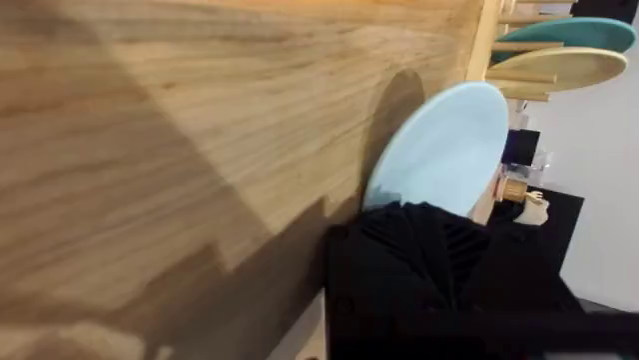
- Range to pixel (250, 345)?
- 13.0 cm
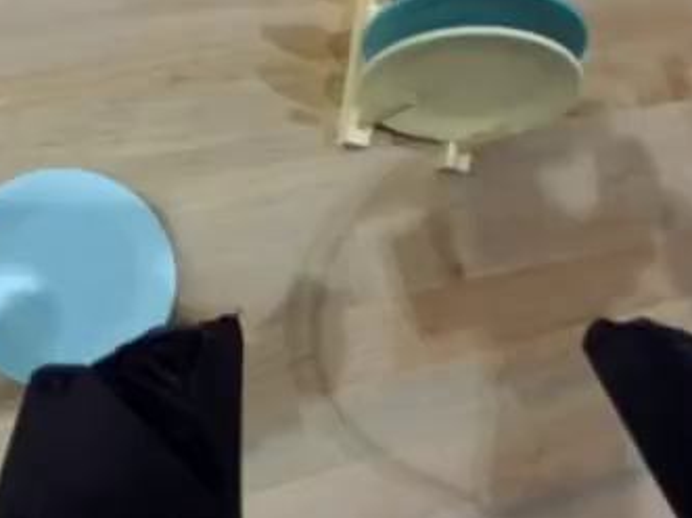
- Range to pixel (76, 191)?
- 38.5 cm
